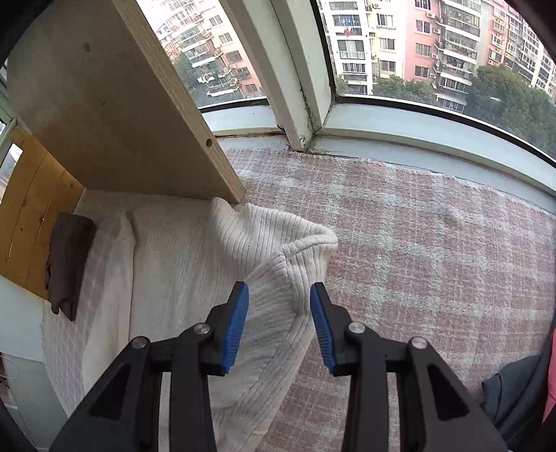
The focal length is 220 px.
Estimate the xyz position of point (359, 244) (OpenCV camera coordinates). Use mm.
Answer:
(65, 15, 161)

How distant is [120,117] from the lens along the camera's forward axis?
134 millimetres

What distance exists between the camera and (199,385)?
0.161 feet

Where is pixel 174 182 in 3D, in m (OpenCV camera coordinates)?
(-0.113, -0.048, 0.214)

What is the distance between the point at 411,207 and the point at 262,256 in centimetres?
13.3

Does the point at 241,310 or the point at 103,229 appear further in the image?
the point at 103,229

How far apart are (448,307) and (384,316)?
2.22 inches

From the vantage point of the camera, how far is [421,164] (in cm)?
17.0

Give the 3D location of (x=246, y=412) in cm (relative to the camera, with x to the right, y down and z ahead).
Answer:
(-2.4, 13.8, 11.4)

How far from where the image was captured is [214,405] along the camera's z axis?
12.0cm

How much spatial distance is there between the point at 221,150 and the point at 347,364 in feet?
0.566

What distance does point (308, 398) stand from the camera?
0.408ft

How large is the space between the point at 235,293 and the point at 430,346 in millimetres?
94

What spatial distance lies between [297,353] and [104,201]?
0.433m

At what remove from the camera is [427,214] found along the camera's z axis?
152 millimetres

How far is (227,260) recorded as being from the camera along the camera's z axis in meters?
0.177

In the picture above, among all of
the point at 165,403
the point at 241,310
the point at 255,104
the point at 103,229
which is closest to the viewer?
the point at 241,310

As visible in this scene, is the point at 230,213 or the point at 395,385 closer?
the point at 395,385

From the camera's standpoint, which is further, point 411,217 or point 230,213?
point 230,213

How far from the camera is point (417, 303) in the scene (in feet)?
0.425

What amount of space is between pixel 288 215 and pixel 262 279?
5.5 cm

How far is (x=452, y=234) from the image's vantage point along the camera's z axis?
0.138m

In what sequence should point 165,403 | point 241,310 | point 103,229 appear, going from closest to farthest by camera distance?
point 241,310 < point 165,403 < point 103,229
